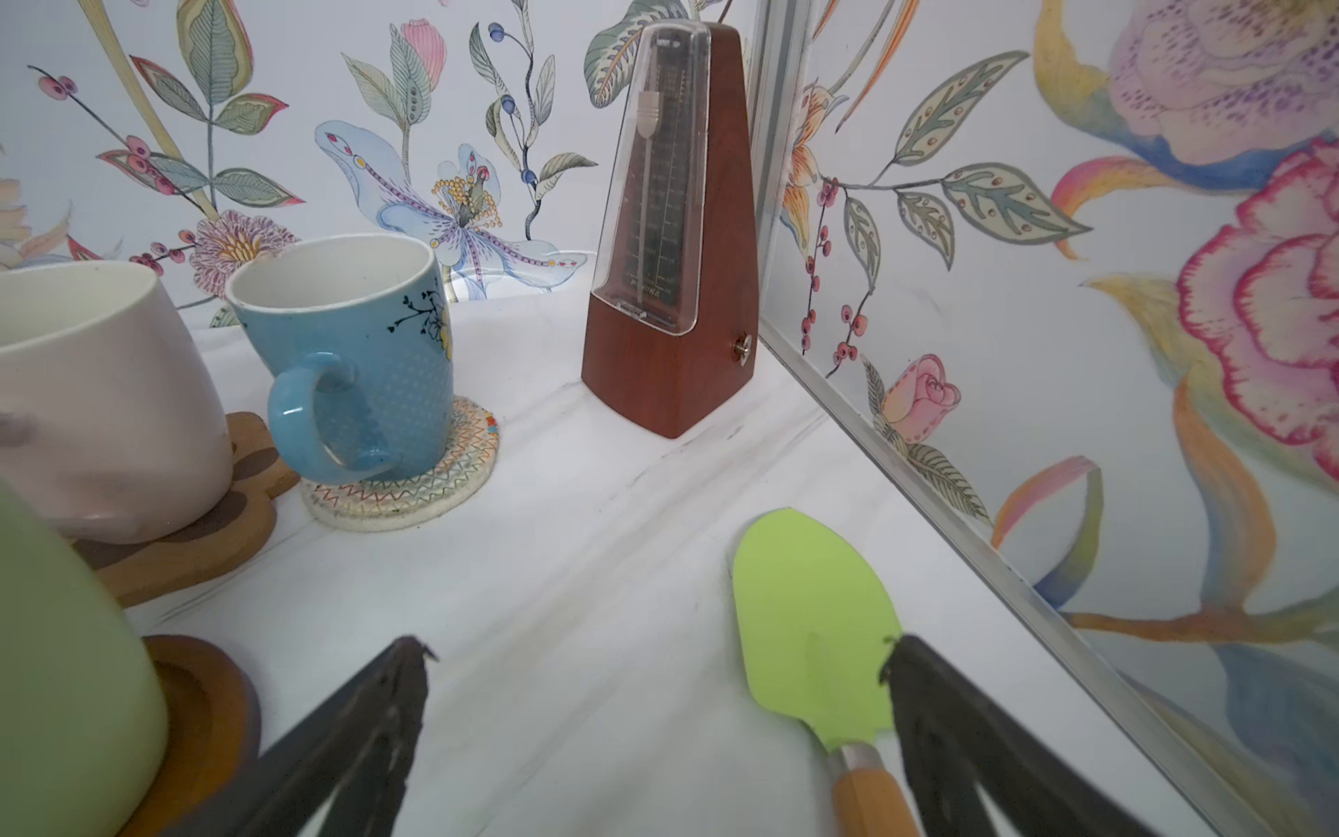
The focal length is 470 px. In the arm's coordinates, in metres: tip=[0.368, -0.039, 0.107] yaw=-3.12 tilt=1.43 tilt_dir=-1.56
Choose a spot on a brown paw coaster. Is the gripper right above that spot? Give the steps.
Brown paw coaster: at (197, 537)
Where the gripper would land: (637, 833)
Error right in the image ≈ -0.213 m
Error up in the image ≈ 0.103 m
Image right, in the arm's axes = (cos(yaw), sin(yaw)) = (cos(-3.12), sin(-3.12)) = (-1.000, -0.022)
Image up, in the arm's axes = (-sin(yaw), cos(yaw)) = (0.022, -1.000)
Move = error right × image right + error up × image up = -0.213 × (-1.000, -0.022) + 0.103 × (0.022, -1.000) = (0.215, -0.098) m
Goal = tip + move = (0.368, -0.039) + (0.215, -0.098) = (0.583, -0.137) m
Length of the move = √(0.215² + (-0.098)²) = 0.236 m
Lined up (within 0.02 m)? 0.236 ≥ 0.02, so no
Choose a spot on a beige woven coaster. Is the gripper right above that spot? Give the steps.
Beige woven coaster: at (404, 493)
Where the gripper would land: (637, 833)
Error right in the image ≈ -0.125 m
Error up in the image ≈ 0.130 m
Image right, in the arm's axes = (cos(yaw), sin(yaw)) = (cos(-3.12), sin(-3.12)) = (-1.000, -0.022)
Image up, in the arm's axes = (-sin(yaw), cos(yaw)) = (0.022, -1.000)
Move = error right × image right + error up × image up = -0.125 × (-1.000, -0.022) + 0.130 × (0.022, -1.000) = (0.128, -0.127) m
Goal = tip + move = (0.368, -0.039) + (0.128, -0.127) = (0.496, -0.166) m
Length of the move = √(0.128² + (-0.127)²) = 0.180 m
Lined up (within 0.02 m)? 0.180 ≥ 0.02, so no
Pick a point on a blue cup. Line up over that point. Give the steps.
Blue cup: at (356, 363)
Where the gripper would land: (637, 833)
Error right in the image ≈ -0.121 m
Error up in the image ≈ 0.122 m
Image right, in the arm's axes = (cos(yaw), sin(yaw)) = (cos(-3.12), sin(-3.12)) = (-1.000, -0.022)
Image up, in the arm's axes = (-sin(yaw), cos(yaw)) = (0.022, -1.000)
Move = error right × image right + error up × image up = -0.121 × (-1.000, -0.022) + 0.122 × (0.022, -1.000) = (0.124, -0.119) m
Goal = tip + move = (0.368, -0.039) + (0.124, -0.119) = (0.492, -0.158) m
Length of the move = √(0.124² + (-0.119)²) = 0.172 m
Lined up to begin with (within 0.02 m)? 0.172 ≥ 0.02, so no
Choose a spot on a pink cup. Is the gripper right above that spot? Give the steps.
Pink cup: at (101, 404)
Where the gripper would land: (637, 833)
Error right in the image ≈ -0.206 m
Error up in the image ≈ 0.097 m
Image right, in the arm's axes = (cos(yaw), sin(yaw)) = (cos(-3.12), sin(-3.12)) = (-1.000, -0.022)
Image up, in the arm's axes = (-sin(yaw), cos(yaw)) = (0.022, -1.000)
Move = error right × image right + error up × image up = -0.206 × (-1.000, -0.022) + 0.097 × (0.022, -1.000) = (0.208, -0.092) m
Goal = tip + move = (0.368, -0.039) + (0.208, -0.092) = (0.576, -0.131) m
Length of the move = √(0.208² + (-0.092)²) = 0.227 m
Lined up (within 0.02 m)? 0.227 ≥ 0.02, so no
